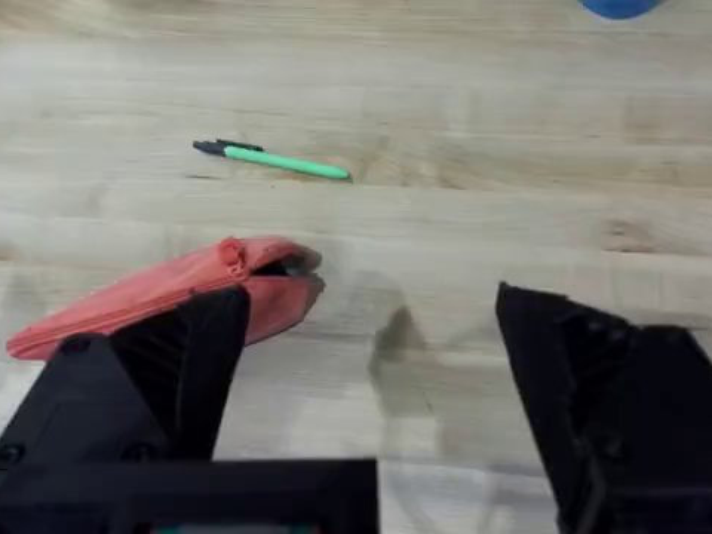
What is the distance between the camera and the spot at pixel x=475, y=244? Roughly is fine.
18 in
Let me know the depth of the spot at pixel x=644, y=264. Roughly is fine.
17 in
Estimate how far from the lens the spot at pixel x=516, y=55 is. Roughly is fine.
18 in
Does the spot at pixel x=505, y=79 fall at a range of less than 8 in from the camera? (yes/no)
no
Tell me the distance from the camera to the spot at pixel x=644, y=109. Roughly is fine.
17 in
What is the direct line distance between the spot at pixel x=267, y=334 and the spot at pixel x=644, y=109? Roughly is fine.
14 in
